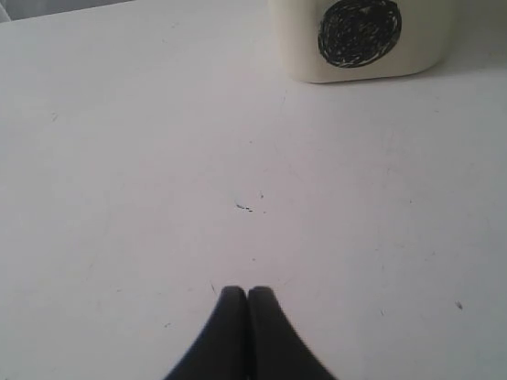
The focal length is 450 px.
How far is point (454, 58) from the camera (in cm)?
45.6
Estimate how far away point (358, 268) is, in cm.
29.3
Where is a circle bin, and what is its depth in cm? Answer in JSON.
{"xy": [360, 38], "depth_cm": 41.8}
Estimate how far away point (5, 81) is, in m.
0.595
